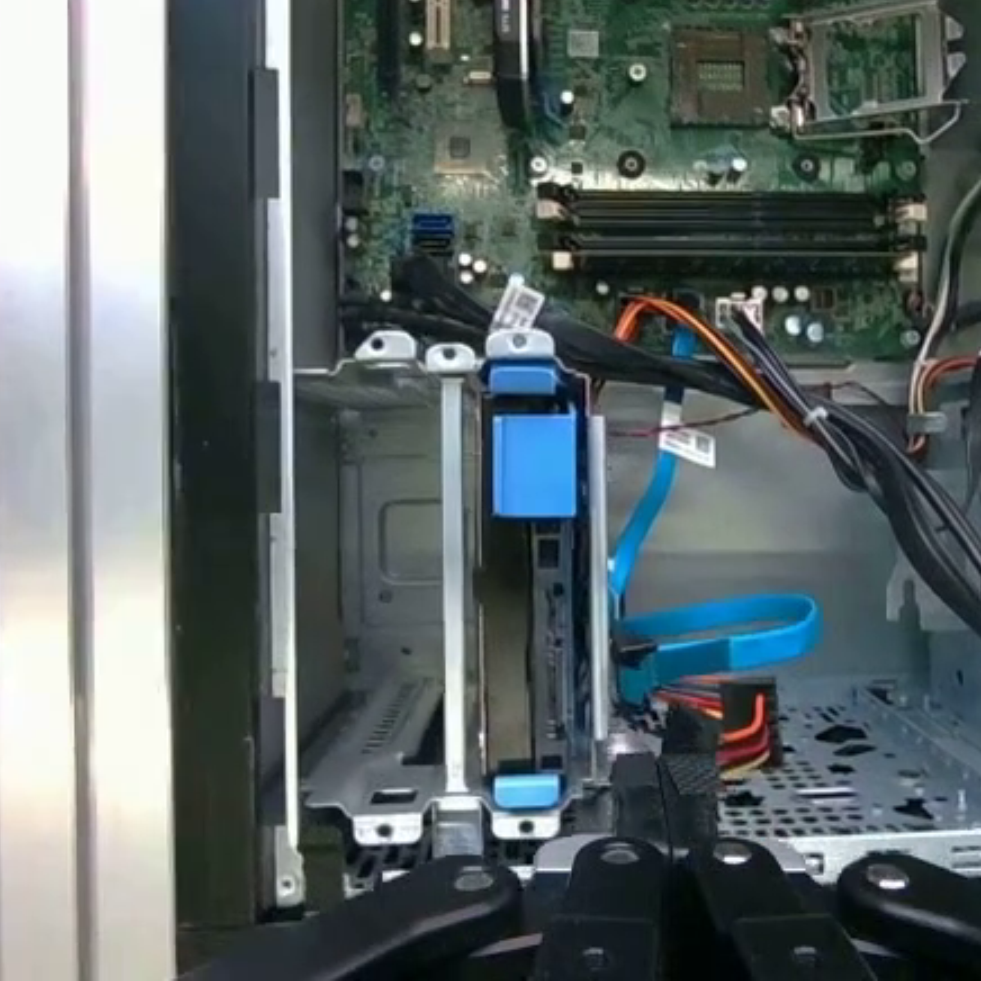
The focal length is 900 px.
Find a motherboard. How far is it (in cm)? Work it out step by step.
Location: (610, 102)
Edges: (343, 130), (923, 130)
Size in the image = 923 − 343 = 580 px
True size ≈ 24.1 cm
Depth = focal length × true size / size in the image = 900 × 24.1 / 580 = 37.4 cm
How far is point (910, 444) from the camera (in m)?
0.36
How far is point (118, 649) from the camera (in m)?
0.37
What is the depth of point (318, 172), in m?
0.33
